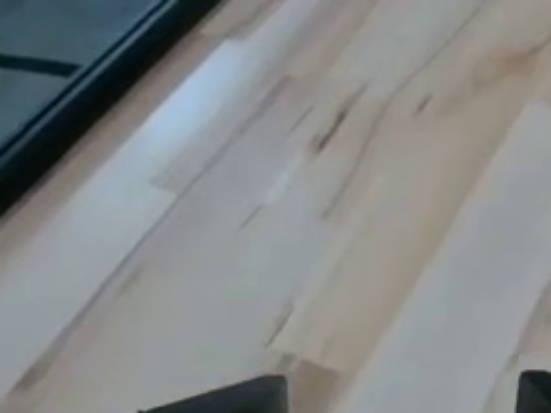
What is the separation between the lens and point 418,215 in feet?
0.917

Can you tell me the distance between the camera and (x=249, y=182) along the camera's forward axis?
0.331 metres

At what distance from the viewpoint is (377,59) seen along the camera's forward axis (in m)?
0.370

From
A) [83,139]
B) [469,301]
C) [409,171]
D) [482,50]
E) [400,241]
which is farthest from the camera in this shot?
[83,139]

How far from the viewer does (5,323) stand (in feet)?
1.040

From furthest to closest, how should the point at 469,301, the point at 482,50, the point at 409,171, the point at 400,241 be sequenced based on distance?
the point at 482,50 > the point at 409,171 > the point at 400,241 > the point at 469,301

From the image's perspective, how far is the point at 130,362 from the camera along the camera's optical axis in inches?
10.80

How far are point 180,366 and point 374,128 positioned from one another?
0.466 feet

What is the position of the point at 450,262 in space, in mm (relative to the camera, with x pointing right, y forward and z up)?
(65, 256, -21)

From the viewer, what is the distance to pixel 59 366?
287mm

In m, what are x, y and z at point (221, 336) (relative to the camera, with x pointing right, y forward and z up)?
(-0.020, 0.269, -0.050)

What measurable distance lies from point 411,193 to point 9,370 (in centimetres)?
18.2

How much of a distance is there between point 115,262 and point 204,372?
0.282 feet

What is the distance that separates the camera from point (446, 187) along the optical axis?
28.5cm

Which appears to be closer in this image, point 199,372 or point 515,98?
point 199,372

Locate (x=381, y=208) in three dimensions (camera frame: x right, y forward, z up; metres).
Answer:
(0.044, 0.289, -0.001)

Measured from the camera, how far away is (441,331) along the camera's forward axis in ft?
0.773

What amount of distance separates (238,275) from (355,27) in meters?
0.179

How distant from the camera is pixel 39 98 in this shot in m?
2.466

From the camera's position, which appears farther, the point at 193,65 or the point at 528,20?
the point at 193,65

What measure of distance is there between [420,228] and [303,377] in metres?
0.077

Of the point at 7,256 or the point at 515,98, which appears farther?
the point at 7,256

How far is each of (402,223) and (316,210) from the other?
0.041 m
